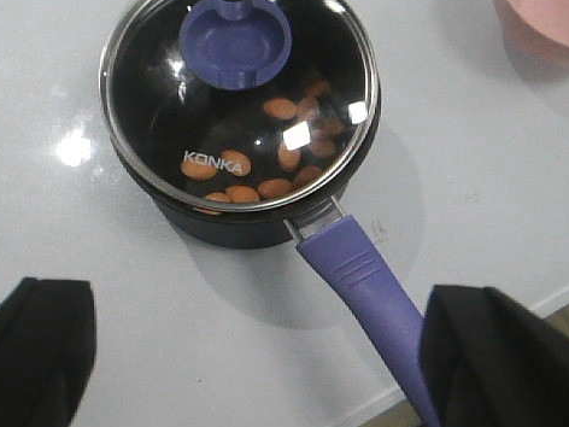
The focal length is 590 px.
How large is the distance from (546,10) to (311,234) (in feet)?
0.952

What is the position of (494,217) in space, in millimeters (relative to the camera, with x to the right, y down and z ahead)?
(151, 3, 436)

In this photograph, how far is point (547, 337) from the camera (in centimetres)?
8.9

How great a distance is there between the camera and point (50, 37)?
18.79 inches

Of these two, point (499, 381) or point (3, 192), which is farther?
point (3, 192)

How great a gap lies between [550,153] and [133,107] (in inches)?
12.06

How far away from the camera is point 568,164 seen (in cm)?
45.1

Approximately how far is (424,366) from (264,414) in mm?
305

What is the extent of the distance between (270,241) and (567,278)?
0.206 meters

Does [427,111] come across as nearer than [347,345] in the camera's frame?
No

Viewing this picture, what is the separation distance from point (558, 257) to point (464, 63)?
165 millimetres

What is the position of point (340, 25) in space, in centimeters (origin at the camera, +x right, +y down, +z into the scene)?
(3.6, -12.0, 37.7)

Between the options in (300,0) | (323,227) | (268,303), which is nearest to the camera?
(323,227)

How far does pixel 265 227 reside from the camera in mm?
360

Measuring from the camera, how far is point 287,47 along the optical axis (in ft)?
1.035

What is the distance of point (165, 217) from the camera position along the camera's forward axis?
1.407 ft

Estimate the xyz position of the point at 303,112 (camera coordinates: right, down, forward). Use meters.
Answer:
(0.011, -0.061, 0.354)

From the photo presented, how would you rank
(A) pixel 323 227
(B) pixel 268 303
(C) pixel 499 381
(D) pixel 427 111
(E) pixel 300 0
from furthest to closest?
1. (D) pixel 427 111
2. (B) pixel 268 303
3. (E) pixel 300 0
4. (A) pixel 323 227
5. (C) pixel 499 381

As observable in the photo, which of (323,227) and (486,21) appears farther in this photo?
(486,21)

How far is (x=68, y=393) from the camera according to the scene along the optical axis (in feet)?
0.301

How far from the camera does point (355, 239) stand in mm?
340

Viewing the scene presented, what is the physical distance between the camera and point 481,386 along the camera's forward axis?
0.279 ft

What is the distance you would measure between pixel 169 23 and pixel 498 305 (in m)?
0.329
